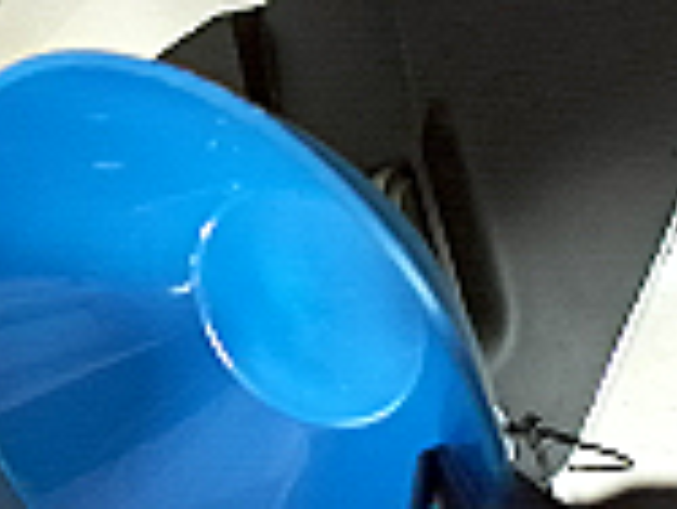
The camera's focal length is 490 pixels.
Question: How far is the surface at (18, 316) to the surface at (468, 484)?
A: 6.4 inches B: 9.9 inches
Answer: A: 6.4 inches

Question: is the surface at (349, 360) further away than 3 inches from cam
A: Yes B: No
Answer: A: Yes

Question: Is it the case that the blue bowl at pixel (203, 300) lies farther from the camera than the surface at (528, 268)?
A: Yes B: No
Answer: B: No

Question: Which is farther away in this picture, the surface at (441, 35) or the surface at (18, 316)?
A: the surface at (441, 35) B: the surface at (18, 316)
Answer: A: the surface at (441, 35)

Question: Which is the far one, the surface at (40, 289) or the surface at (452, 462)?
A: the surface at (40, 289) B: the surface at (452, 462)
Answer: A: the surface at (40, 289)

